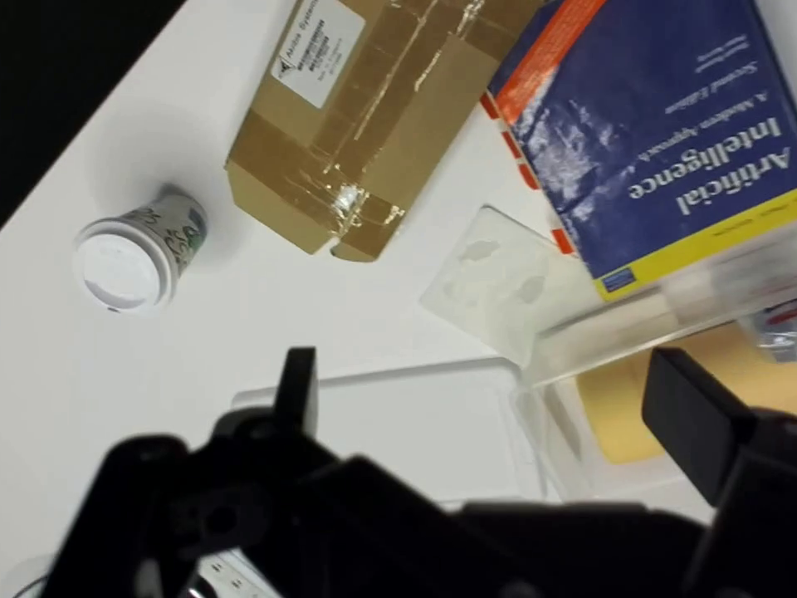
The true width of the lid seen at column 121, row 267 is 9 centimeters.
From the look of it, the box seen at column 383, row 65 is 46 centimeters from the camera.
